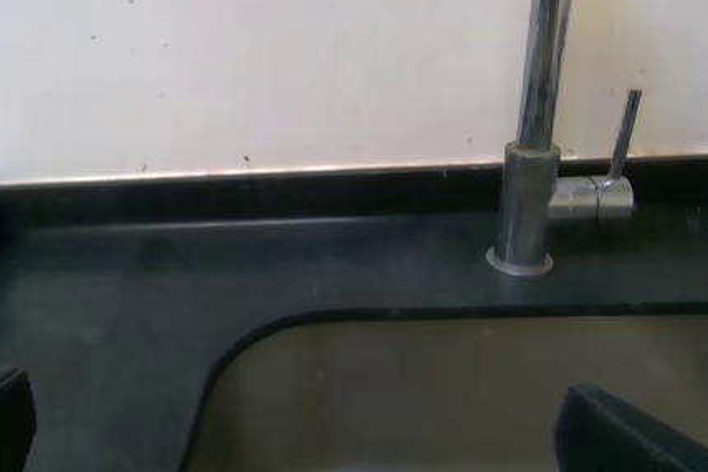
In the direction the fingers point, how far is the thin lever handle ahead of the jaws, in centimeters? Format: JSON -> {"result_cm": 27.3}
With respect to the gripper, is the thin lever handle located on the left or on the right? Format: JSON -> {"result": "right"}
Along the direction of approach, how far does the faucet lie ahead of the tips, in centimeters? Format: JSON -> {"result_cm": 25.7}
